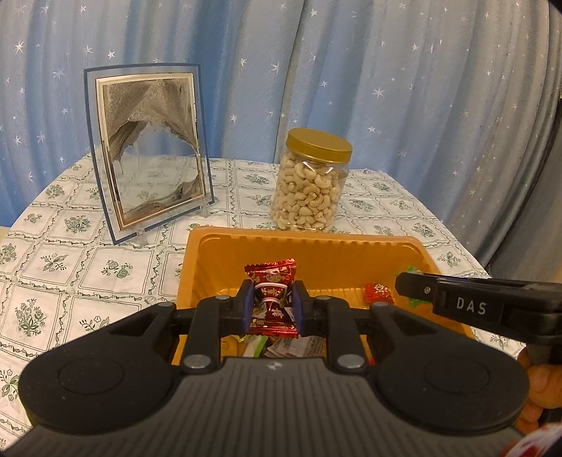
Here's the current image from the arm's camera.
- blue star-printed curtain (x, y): (386, 88)
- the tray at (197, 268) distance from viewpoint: 0.217 m
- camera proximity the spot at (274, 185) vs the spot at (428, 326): the spot at (428, 326)
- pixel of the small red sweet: (377, 293)
